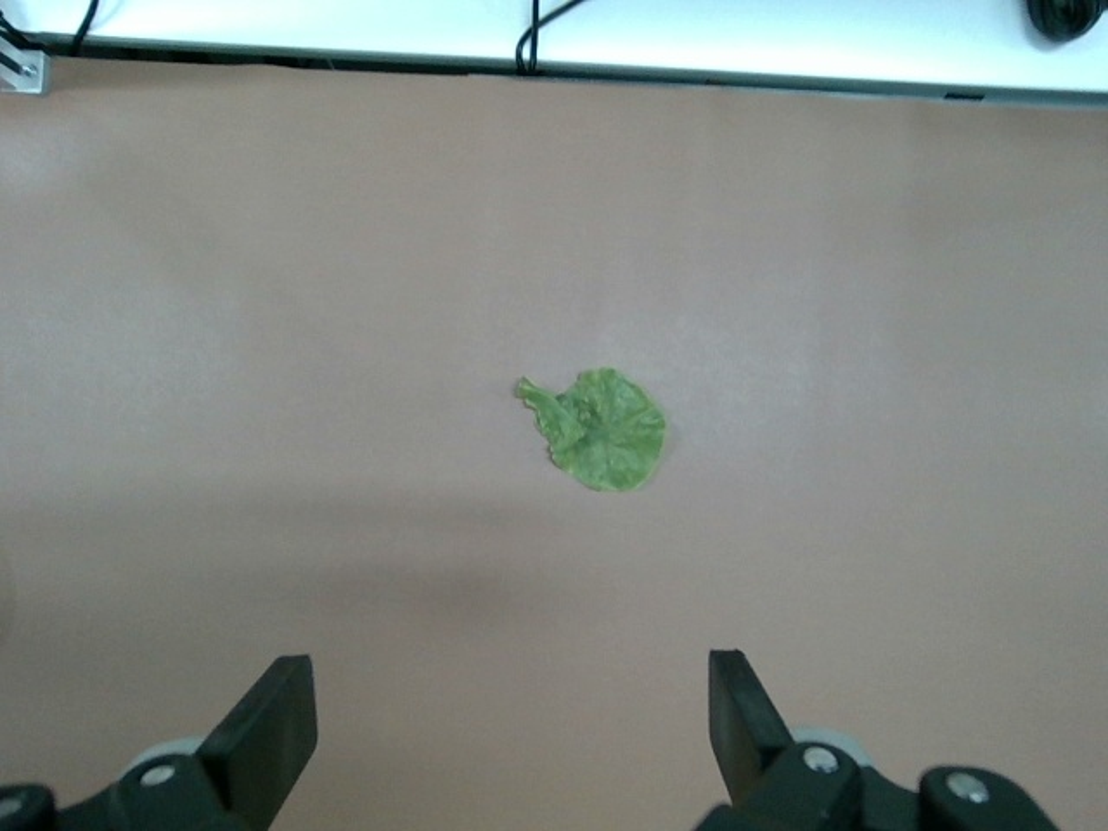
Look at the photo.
The z-distance from the camera to the crinkled green lettuce leaf is 0.63 m.
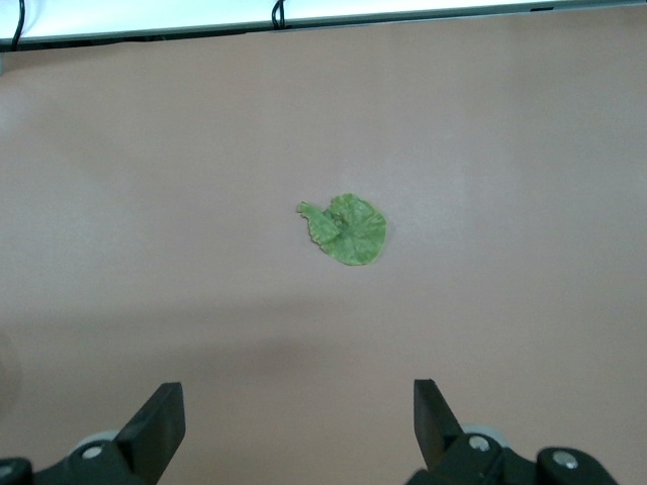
The z-distance from the camera to the crinkled green lettuce leaf is 0.62 m.
